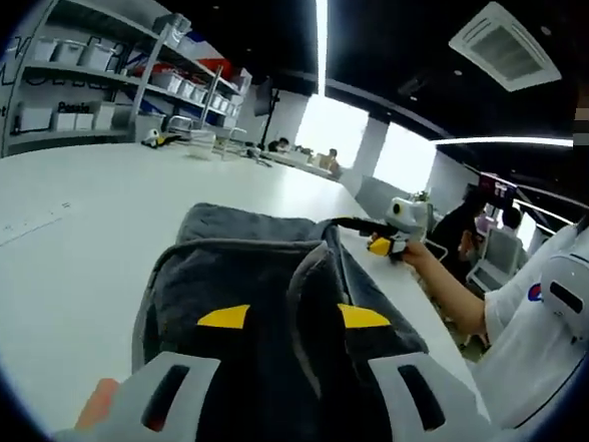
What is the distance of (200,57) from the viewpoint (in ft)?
9.220

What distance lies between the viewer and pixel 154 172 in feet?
1.534

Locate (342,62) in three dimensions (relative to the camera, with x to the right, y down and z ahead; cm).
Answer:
(102.6, -333.8, 350.7)

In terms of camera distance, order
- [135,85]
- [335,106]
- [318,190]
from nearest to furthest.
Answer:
[318,190] → [135,85] → [335,106]

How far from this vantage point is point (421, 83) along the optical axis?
9.000 ft

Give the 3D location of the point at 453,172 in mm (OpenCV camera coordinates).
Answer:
(5090, -1486, 5278)

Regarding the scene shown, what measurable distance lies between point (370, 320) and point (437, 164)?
7112 millimetres

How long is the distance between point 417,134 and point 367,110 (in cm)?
173.1

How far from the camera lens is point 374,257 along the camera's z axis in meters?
0.412

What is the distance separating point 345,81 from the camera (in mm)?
4424

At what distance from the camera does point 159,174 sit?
18.42 inches

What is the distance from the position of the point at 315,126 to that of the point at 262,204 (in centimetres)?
602.8

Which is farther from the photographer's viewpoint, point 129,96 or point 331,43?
point 331,43

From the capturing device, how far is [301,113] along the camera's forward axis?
5.768 metres

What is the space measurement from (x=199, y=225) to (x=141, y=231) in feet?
0.293

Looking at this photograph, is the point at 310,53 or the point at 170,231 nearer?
the point at 170,231

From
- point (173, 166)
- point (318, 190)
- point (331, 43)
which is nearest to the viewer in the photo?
point (173, 166)

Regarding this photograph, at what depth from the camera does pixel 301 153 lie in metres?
3.460

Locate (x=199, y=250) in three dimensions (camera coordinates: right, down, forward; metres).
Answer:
(-0.070, 0.022, 0.145)

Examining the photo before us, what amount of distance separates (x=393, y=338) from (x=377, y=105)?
20.993ft

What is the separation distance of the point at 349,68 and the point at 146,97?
13.185 ft

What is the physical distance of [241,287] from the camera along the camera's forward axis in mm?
136
